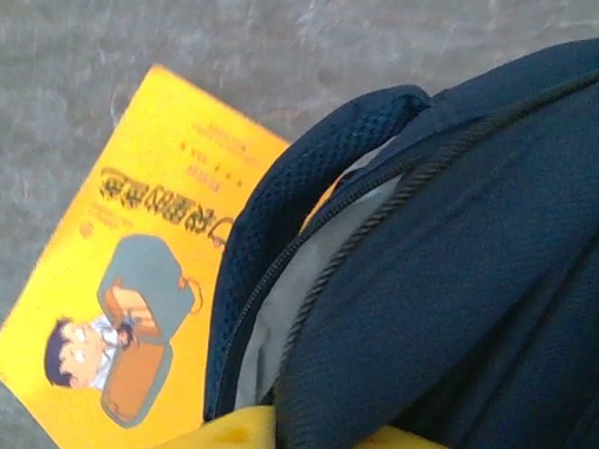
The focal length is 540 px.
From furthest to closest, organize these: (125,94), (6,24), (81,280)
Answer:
1. (6,24)
2. (125,94)
3. (81,280)

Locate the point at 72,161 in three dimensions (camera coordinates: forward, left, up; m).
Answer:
(0.361, 0.151, 0.042)

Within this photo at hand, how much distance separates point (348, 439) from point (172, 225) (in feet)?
0.781

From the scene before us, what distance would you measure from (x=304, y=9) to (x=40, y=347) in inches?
9.82

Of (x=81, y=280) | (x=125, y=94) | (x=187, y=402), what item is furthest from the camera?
(x=125, y=94)

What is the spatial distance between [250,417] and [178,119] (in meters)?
0.245

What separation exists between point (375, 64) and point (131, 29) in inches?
6.99

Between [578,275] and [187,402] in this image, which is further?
[187,402]

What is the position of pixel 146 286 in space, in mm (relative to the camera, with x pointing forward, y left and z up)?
(297, 84, -34)

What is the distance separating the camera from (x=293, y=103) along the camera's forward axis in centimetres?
30.1

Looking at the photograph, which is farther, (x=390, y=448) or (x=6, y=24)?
(x=6, y=24)

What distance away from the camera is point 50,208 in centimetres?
36.1

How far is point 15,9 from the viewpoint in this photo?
1.376 feet

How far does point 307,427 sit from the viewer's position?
0.071m

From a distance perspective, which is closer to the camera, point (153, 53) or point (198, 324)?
point (198, 324)

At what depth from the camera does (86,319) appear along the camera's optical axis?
0.308 metres

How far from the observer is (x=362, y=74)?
0.287 metres

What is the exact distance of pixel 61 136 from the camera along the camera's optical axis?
1.215ft

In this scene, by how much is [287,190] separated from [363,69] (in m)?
0.130

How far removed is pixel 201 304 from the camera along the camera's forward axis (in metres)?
0.283

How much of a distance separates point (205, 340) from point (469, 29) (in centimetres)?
20.5

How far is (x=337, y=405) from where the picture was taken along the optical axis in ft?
0.244

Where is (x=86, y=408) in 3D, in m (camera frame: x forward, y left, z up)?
(0.299, 0.118, -0.102)
